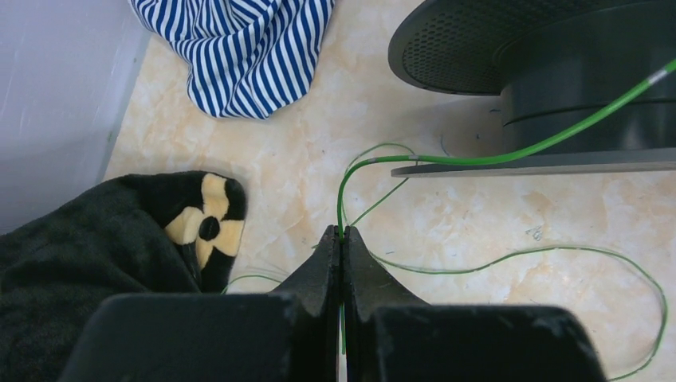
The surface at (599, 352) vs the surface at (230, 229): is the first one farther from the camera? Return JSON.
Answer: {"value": false}
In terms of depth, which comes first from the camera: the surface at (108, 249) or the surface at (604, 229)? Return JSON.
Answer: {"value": "surface at (604, 229)"}
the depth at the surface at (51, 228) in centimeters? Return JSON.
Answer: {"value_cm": 30.1}
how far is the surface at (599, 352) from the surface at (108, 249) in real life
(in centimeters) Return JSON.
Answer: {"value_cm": 41.8}
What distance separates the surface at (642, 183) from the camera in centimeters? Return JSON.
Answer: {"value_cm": 24.7}
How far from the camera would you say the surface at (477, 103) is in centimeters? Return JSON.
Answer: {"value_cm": 27.9}
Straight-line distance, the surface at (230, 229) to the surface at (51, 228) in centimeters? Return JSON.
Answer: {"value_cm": 15.2}
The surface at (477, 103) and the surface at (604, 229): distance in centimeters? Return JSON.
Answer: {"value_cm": 13.5}
